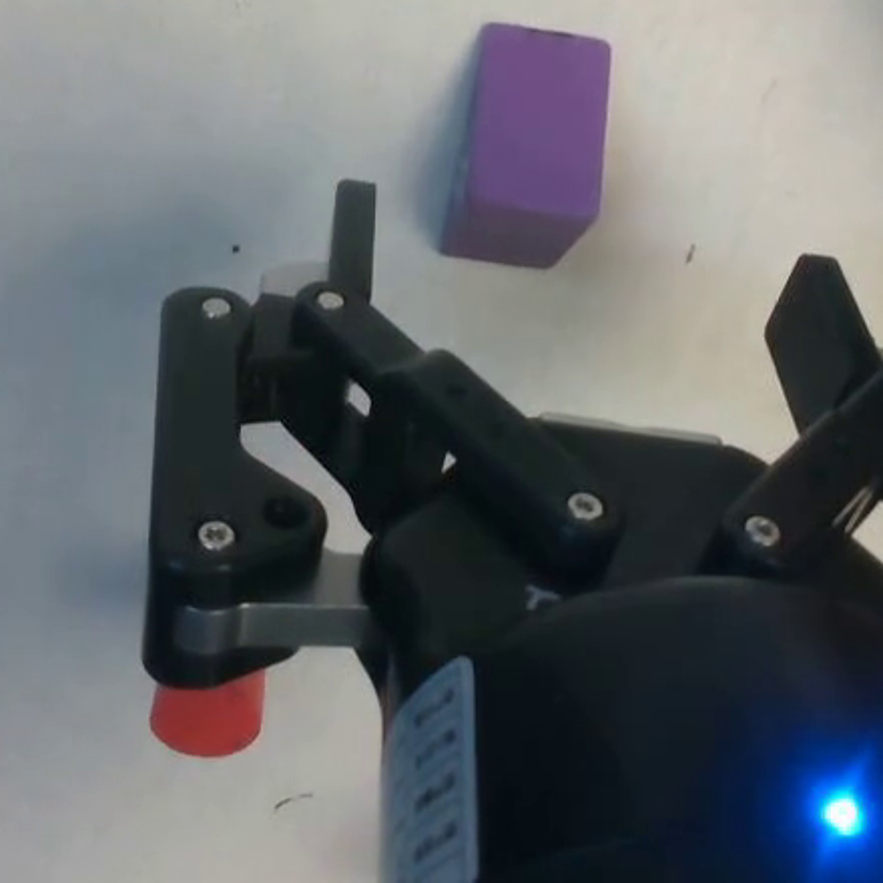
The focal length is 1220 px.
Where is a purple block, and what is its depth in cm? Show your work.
Pixel: (528, 179)
Endpoints: (515, 263), (553, 34)
Size in the image = √((553 − 515)² + (263 − 34)²) = 232 px
Real size ≈ 5.4 cm
Depth = focal length × real size / size in the image = 1220 × 5.4 / 232 = 28.4 cm
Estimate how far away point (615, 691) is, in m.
0.110
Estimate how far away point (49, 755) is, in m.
0.420
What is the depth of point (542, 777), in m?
0.106
